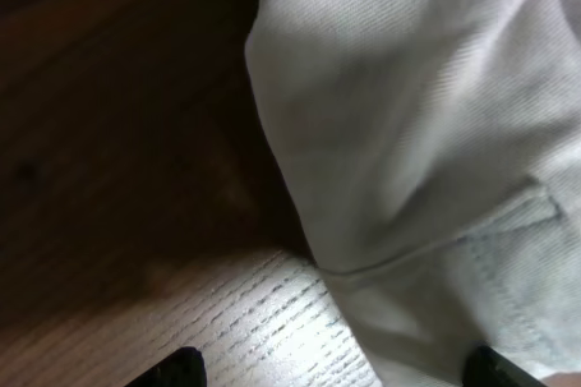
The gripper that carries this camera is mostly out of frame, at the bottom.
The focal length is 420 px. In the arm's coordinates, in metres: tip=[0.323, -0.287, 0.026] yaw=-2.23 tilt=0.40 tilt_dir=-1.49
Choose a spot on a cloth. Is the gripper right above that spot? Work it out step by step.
Cloth: pixel (503, 127)
Spot straight below the gripper: (300, 311)
Error right in the picture ≈ 0.040 m
Error up in the picture ≈ 0.055 m
Picture right, in the arm's axes = (cos(yaw), sin(yaw)) = (cos(-2.23), sin(-2.23)) = (-0.612, -0.790)
Picture up, in the arm's axes = (-sin(yaw), cos(yaw)) = (0.790, -0.612)
Move = error right · picture right + error up · picture up = 0.040 · (-0.612, -0.790) + 0.055 · (0.790, -0.612) = (0.019, -0.065) m
Goal = tip + move = (0.323, -0.287) + (0.019, -0.065) = (0.342, -0.352) m
Distance to move = √(0.019² + (-0.065)²) = 0.068 m
Lined up (within 0.02 m)? 0.068 ≥ 0.02, so no
